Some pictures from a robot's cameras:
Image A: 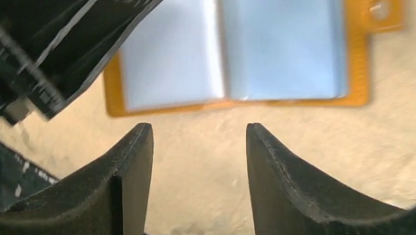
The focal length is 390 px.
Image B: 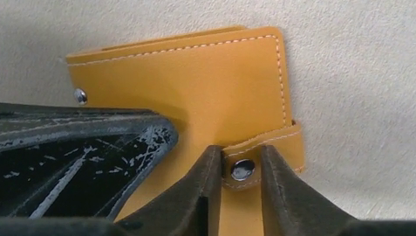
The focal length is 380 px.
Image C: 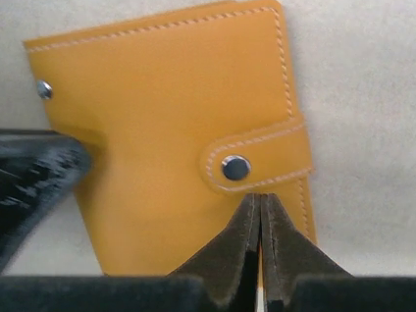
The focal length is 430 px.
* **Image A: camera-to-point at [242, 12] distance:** 22.6 cm
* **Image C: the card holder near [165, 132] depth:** 14.4 cm
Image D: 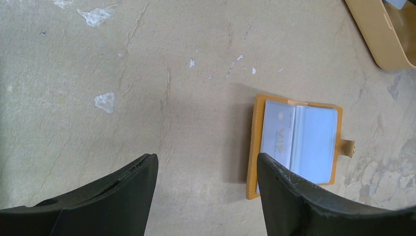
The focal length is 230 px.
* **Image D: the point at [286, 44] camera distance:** 26.7 cm
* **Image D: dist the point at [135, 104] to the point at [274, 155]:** 14.5 cm
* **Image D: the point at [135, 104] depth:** 20.6 cm
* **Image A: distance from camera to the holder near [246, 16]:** 22.5 cm
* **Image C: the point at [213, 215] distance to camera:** 15.2 cm
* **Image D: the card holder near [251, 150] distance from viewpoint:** 22.1 cm
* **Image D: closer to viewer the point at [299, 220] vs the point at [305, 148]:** the point at [299, 220]
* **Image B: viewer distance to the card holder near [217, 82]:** 14.6 cm
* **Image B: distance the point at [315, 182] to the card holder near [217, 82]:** 6.5 cm
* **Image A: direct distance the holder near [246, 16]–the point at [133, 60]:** 7.4 cm
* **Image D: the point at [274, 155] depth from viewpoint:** 23.9 cm
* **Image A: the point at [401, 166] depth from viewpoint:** 21.0 cm
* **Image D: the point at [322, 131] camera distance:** 27.8 cm
